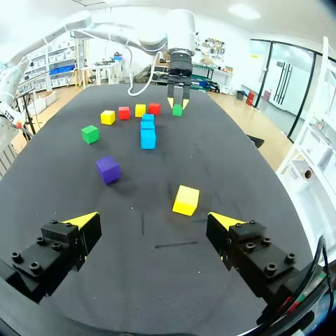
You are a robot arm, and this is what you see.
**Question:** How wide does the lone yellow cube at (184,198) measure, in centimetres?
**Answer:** Around 3.3 cm, I'd say.

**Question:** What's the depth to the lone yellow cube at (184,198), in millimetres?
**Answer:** That's 195 mm.

